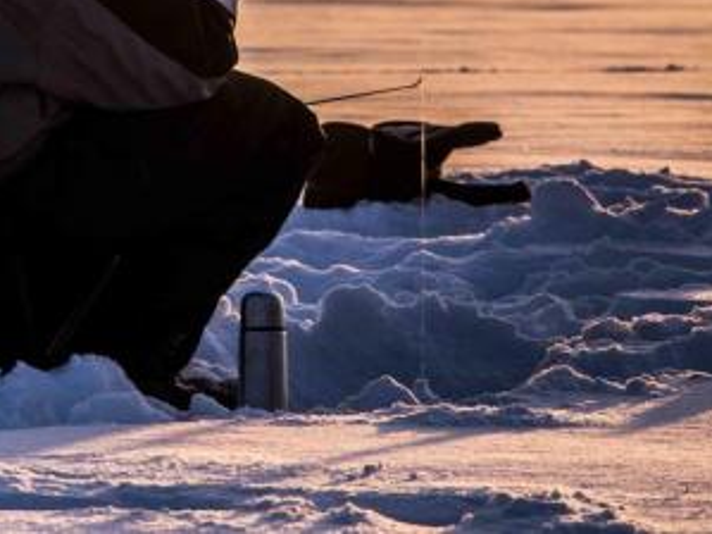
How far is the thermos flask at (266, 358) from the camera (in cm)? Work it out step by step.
Endpoints: (260, 289), (263, 411)
True size ≈ 25.9 cm
Size in pixels = √((263 − 260)² + (411 − 289)²) = 122 px
Focal length ≈ 6550 px
Depth = focal length × true size / size in pixels = 6550 × 25.9 / 122 = 1390.5 cm
